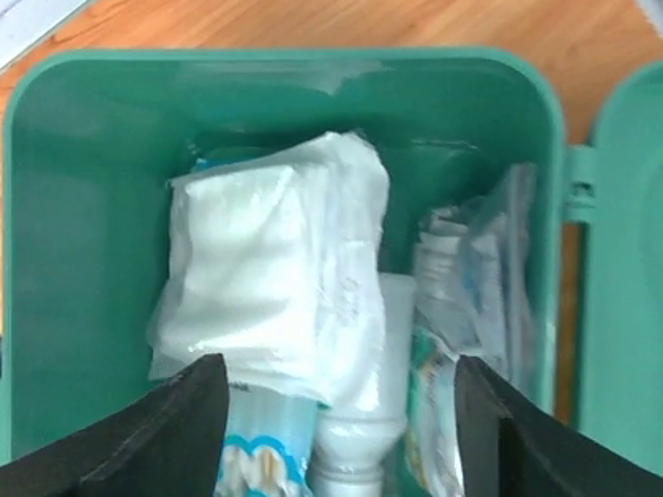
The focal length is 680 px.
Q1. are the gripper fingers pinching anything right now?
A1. No, the fingers are apart with nothing gripped between them.

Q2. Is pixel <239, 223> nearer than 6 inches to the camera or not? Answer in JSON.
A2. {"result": false}

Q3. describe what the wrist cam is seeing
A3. The camera looks down into a green plastic container on a wood-grain surface, with two dark gripper fingers at the bottom of the frame. Inside are a clear packet holding a folded white pad, a white cylindrical item, a blue-and-white package and some clear plastic bags on the right.

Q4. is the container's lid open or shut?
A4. It's open, with the lid hinged out to the right.

